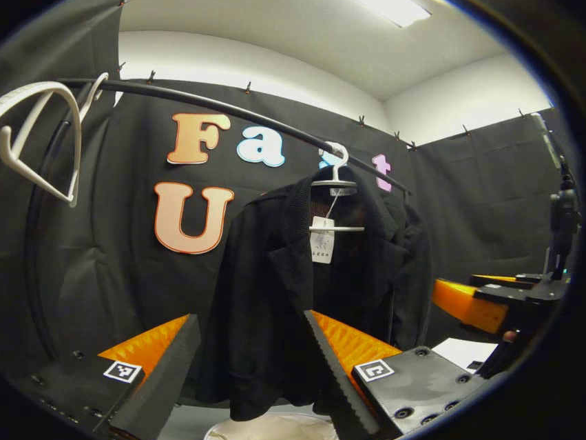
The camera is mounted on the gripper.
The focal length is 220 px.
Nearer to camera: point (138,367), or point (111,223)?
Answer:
Point (138,367).
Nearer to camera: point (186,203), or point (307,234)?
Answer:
Point (307,234).
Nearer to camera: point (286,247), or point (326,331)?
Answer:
Point (326,331).
